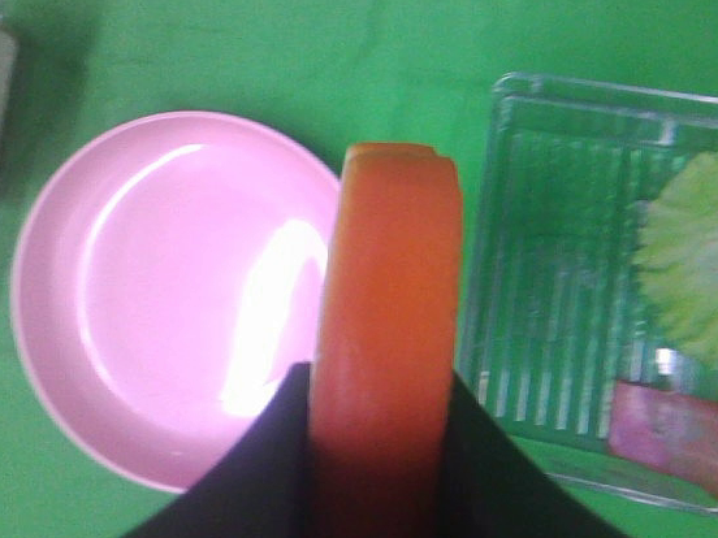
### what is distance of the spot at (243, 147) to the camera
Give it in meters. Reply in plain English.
About 0.365m from the camera.

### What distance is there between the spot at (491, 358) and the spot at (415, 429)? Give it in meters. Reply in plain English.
My estimate is 0.283m.

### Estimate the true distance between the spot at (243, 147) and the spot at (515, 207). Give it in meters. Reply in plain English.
~0.156m

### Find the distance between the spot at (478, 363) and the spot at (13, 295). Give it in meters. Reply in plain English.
Somewhere around 0.258m.

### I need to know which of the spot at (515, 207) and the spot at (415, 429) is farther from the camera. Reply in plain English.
My answer is the spot at (515, 207).

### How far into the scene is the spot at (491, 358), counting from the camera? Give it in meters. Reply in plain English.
Approximately 0.363m.

